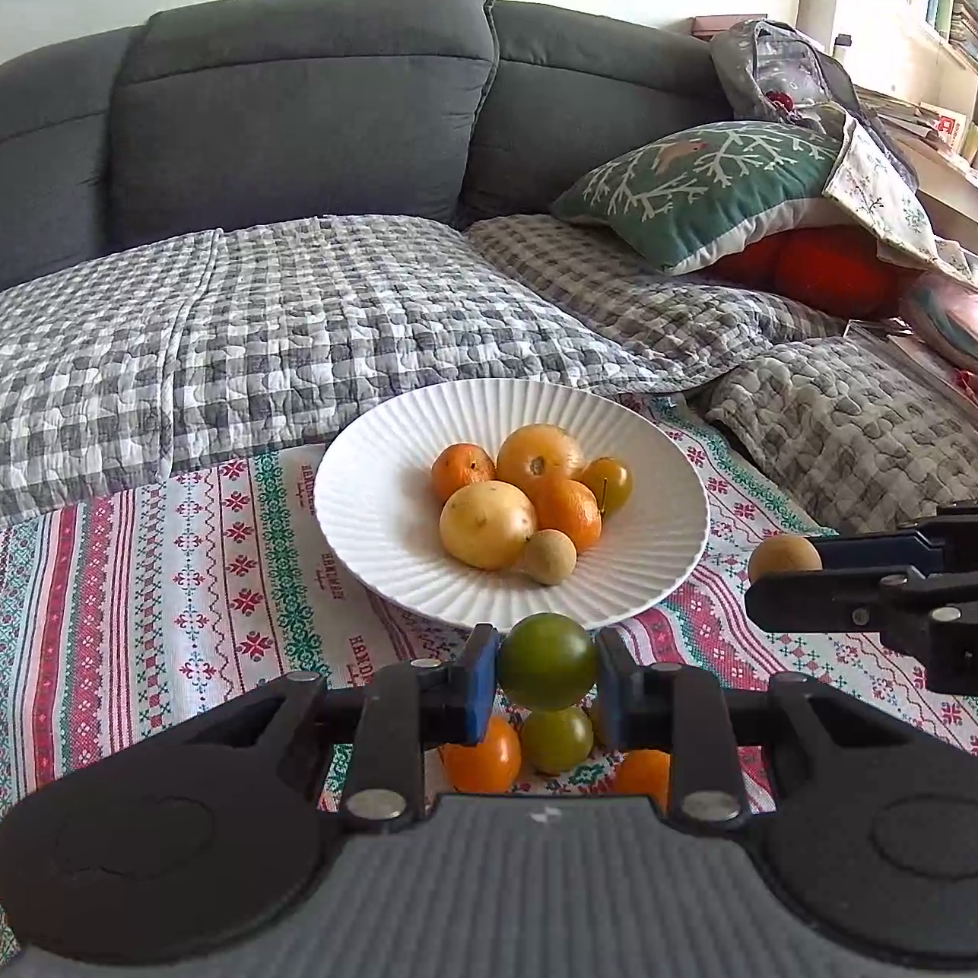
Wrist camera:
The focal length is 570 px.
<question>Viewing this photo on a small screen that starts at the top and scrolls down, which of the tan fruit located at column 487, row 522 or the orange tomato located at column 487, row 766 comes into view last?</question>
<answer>The orange tomato</answer>
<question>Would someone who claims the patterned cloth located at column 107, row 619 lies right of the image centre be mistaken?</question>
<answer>Yes</answer>
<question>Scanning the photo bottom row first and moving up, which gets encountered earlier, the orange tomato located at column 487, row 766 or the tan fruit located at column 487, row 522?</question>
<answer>The orange tomato</answer>
